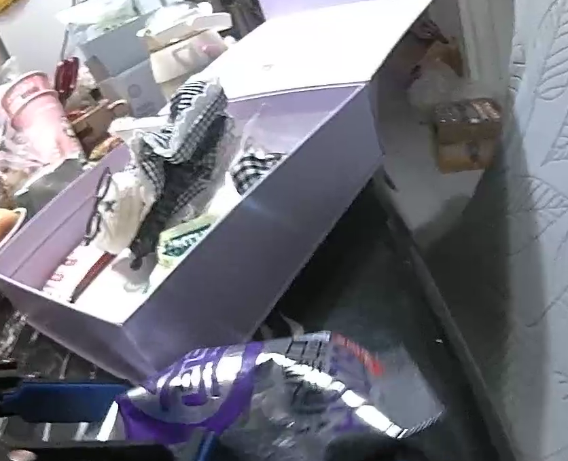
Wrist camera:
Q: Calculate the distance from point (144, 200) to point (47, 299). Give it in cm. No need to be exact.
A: They're about 9 cm apart.
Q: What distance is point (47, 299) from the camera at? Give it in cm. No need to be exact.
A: Estimated at 18 cm.
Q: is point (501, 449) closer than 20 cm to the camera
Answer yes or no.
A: Yes.
